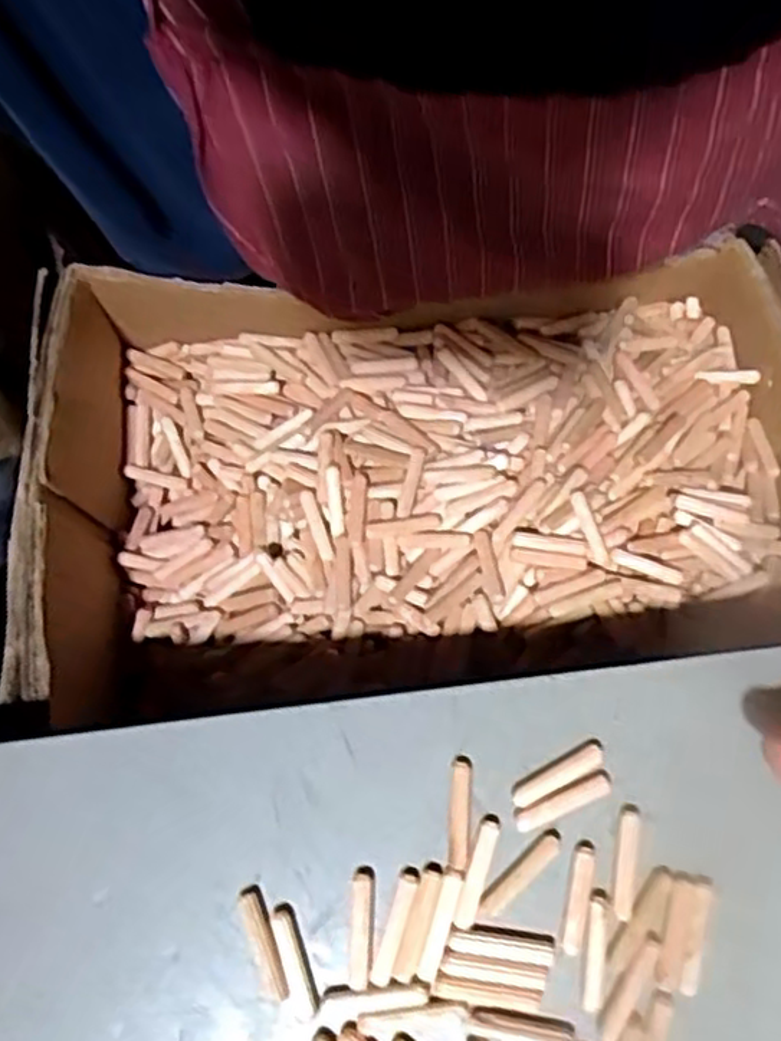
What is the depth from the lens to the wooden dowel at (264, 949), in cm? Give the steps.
Edge pixels: (246, 887), (283, 1000)
Actual size across the view ≈ 3.3 cm
Size in pixels = √((283 - 246)² + (1000 - 887)²) = 119 px
Focal length ≈ 890 px
Distance from the camera = focal length × actual size / size in pixels = 890 × 3.3 / 119 = 24.7 cm
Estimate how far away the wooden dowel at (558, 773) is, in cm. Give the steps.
Edge pixels: (511, 796), (603, 749)
Actual size across the view ≈ 3.0 cm
Size in pixels = √((603 - 511)² + (796 - 749)²) = 103 px
Distance from the camera = focal length × actual size / size in pixels = 890 × 3.0 / 103 = 25.9 cm
